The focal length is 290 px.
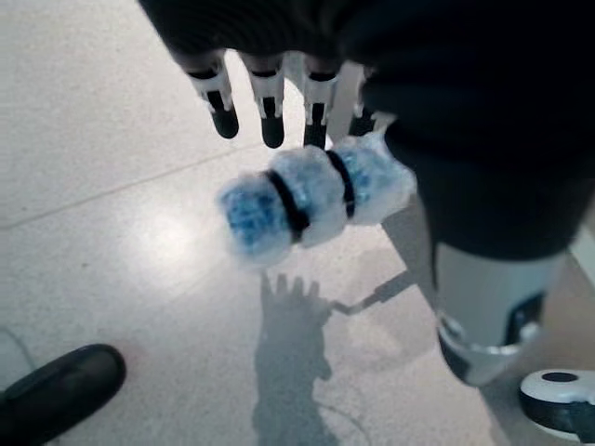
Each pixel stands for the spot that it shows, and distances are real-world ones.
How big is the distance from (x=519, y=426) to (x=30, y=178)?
76.7 cm

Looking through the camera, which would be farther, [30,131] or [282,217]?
[30,131]

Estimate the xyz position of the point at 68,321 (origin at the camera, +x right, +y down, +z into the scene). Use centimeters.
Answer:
(-28.3, 9.8, 34.9)

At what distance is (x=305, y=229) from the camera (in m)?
0.132

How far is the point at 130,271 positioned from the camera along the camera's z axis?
14.99 inches

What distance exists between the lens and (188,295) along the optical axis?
38.3cm

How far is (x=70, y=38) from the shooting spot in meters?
0.477

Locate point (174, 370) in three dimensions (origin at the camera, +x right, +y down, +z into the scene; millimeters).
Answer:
(-158, 159, 353)

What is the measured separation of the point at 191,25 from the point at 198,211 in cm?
36.8

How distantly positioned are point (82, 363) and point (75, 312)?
70mm

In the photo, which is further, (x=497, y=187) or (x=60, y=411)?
(x=60, y=411)

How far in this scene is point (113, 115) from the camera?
17.69 inches

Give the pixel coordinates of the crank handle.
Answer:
(310, 194)

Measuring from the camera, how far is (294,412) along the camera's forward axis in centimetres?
36.4

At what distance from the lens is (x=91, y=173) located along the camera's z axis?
41.5 cm

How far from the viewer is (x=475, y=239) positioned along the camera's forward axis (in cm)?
6.8

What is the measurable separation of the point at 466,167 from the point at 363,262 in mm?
386

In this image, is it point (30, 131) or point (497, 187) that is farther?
point (30, 131)
